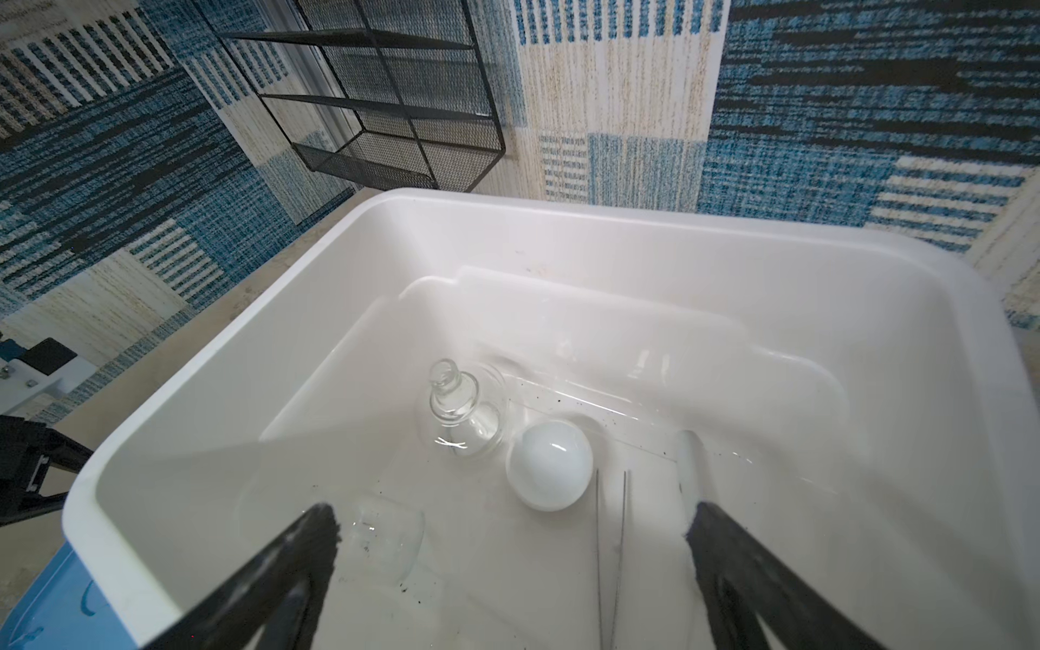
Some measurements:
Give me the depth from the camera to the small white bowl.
287mm
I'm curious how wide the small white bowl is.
67mm
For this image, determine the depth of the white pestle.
268mm
